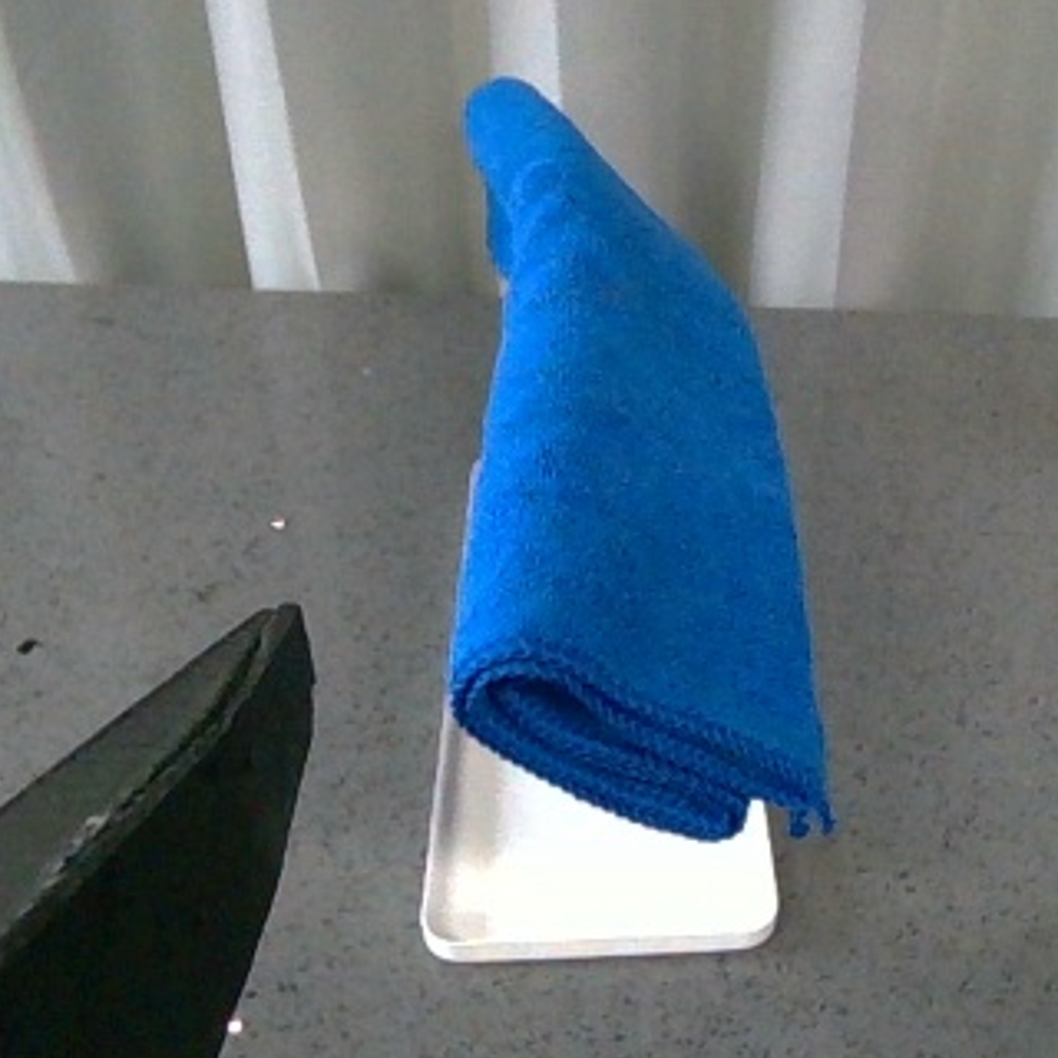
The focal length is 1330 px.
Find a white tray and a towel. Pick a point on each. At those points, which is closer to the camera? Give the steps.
White tray: pixel (613, 907), depth ≈ 39.5 cm
Towel: pixel (636, 471), depth ≈ 32.1 cm
Compare the depths: 32.1 < 39.5
Closer to the camera: towel
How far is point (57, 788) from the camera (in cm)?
7.6
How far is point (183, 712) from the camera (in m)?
0.083
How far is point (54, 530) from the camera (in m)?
0.541
